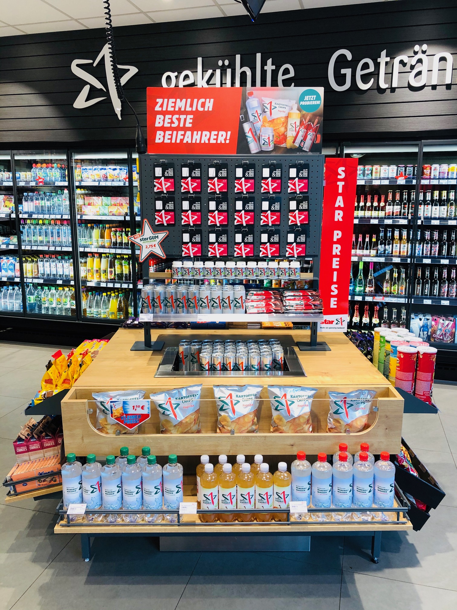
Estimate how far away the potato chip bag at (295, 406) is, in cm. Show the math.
Edge pixels: (267, 389), (317, 389)
Physical span: about 19.4 cm
Apparent span = 317 - 267 = 50 px
Focal length: about 490 px
Depth = focal length * physical span / apparent span = 490 * 19.4 / 50 = 190.1 cm
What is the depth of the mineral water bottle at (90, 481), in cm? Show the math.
Edge pixels: (91, 453), (91, 509)
Physical span: about 20.0 cm
Apparent span = 509 - 453 = 56 px
Depth = focal length * physical span / apparent span = 490 * 20.0 / 56 = 175.0 cm
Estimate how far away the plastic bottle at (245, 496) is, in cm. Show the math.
Edge pixels: (246, 463), (245, 522)
Physical span: about 21.2 cm
Apparent span = sqrt((246 - 245)^2 + (522 - 463)^2) = 59 px
Depth = focal length * physical span / apparent span = 490 * 21.2 / 59 = 176.1 cm
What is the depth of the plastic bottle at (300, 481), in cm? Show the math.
Edge pixels: (301, 450), (299, 520)
Physical span: about 25.4 cm
Apparent span = sqrt((301 - 299)^2 + (520 - 450)^2) = 70 px
Depth = focal length * physical span / apparent span = 490 * 25.4 / 70 = 177.8 cm
